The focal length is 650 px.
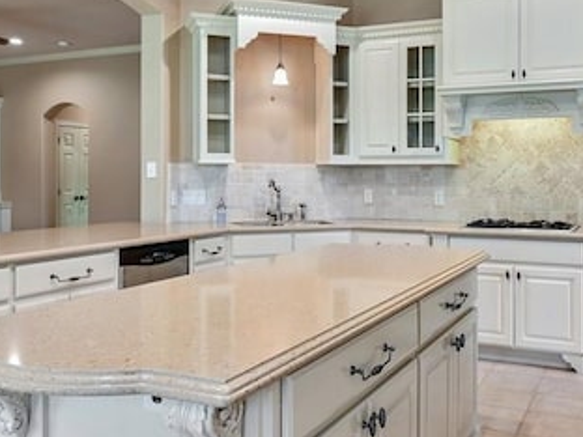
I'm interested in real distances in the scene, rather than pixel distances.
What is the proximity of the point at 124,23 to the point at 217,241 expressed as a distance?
12.6 feet

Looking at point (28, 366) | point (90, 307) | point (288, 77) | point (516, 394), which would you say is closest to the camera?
point (28, 366)

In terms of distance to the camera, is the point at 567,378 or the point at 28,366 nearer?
the point at 28,366

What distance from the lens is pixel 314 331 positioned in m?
1.40

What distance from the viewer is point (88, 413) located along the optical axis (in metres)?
1.38

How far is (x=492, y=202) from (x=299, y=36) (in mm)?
1910

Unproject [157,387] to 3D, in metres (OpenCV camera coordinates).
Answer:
(-0.23, 0.29, 1.15)

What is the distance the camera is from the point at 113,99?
8.61 meters

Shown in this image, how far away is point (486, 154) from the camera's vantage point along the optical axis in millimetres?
4741

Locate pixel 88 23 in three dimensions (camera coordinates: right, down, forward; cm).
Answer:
(-217, -211, 719)

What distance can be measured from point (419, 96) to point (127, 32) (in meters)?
4.22

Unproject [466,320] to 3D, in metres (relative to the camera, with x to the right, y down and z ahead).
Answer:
(0.70, 0.41, 2.57)

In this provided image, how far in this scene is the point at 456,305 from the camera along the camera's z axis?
94.7 inches

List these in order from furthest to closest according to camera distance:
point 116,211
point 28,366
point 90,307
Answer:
point 116,211, point 90,307, point 28,366

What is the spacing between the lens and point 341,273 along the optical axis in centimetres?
220

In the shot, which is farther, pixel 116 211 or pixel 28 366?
pixel 116 211

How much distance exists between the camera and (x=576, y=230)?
13.2 ft

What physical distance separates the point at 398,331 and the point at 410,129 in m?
3.16

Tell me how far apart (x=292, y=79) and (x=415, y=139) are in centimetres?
115

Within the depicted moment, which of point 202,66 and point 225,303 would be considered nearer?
point 225,303

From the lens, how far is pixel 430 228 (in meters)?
4.33

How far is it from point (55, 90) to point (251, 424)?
8629 mm

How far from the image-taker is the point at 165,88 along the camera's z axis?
15.8ft
